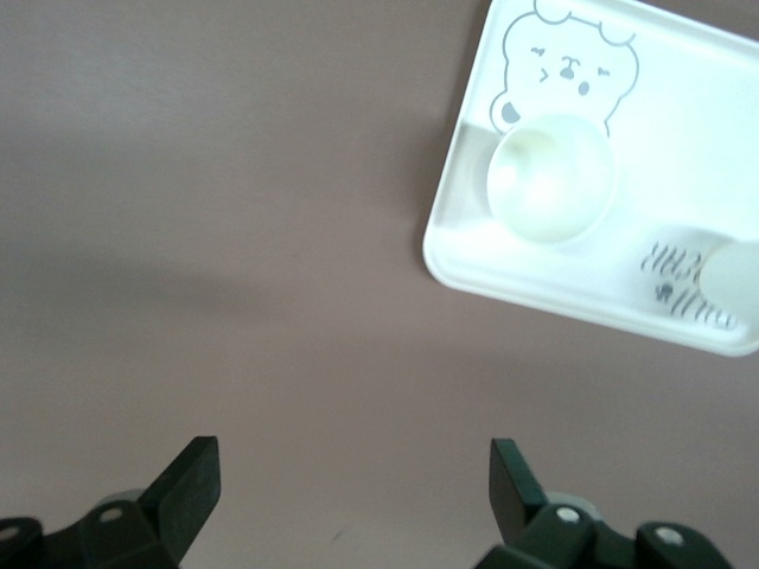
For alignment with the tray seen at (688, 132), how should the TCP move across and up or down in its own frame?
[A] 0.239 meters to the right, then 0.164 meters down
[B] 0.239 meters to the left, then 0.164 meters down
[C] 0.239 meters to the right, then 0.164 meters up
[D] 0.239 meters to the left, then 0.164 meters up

C

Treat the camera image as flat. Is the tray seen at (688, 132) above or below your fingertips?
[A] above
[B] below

A

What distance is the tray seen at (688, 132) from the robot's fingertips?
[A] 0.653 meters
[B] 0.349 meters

B

